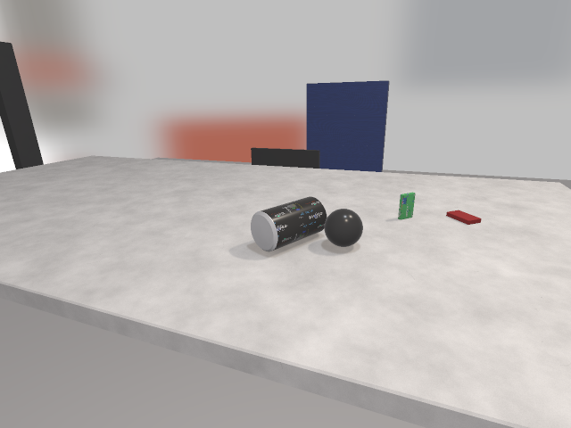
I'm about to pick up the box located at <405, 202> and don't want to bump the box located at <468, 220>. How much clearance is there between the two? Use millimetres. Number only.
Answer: 70
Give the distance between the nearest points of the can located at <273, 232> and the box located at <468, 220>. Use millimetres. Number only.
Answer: 268
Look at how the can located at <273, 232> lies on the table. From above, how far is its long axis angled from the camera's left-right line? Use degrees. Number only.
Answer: 42
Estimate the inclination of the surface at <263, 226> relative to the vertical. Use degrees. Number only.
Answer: 0
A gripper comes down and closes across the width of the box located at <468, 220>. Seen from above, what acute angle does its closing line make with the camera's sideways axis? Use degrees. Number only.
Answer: 19
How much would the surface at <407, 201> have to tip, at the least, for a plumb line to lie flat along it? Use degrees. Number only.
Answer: 0
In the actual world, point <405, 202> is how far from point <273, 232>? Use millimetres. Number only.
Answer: 295
